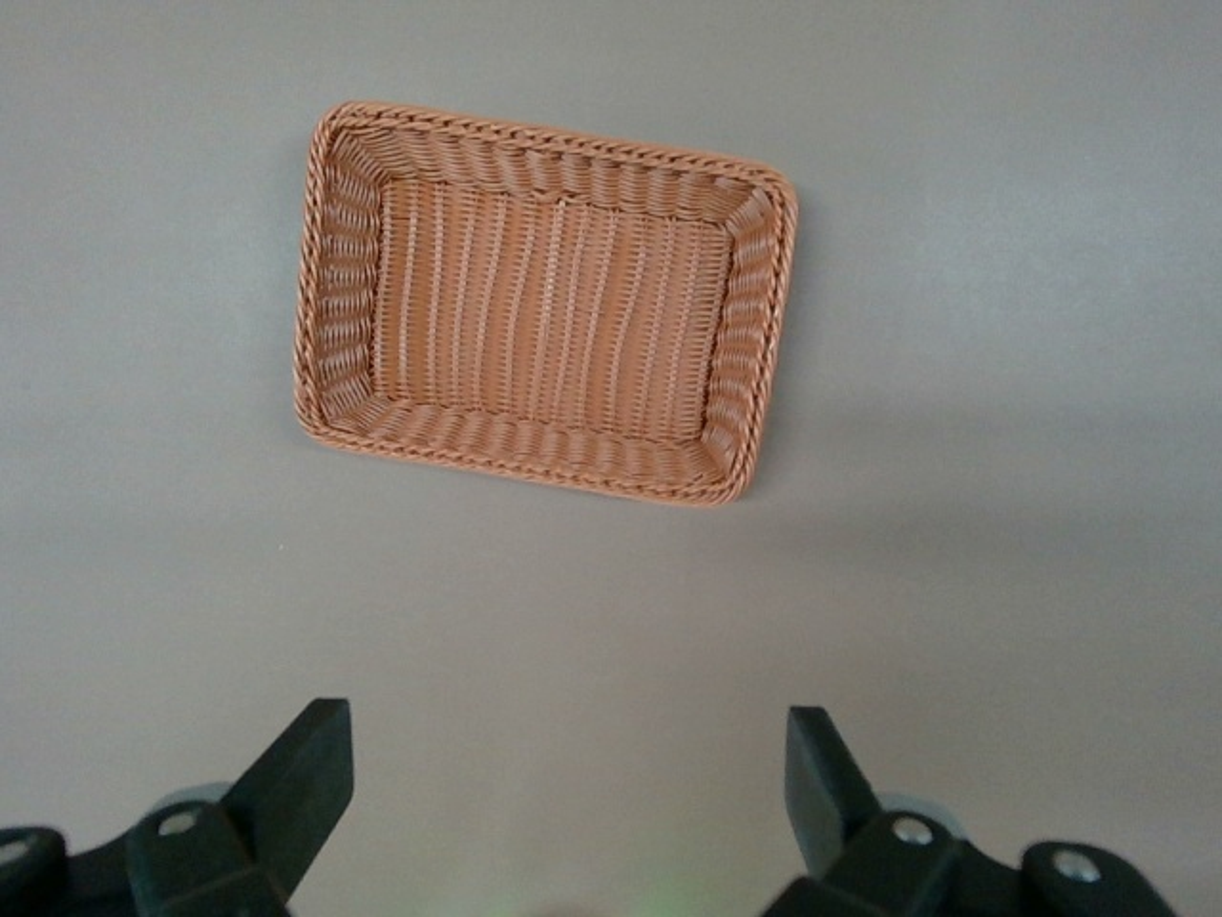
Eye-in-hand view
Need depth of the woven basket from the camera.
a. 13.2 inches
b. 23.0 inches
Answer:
b. 23.0 inches
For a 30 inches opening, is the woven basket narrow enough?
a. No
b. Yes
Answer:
b. Yes
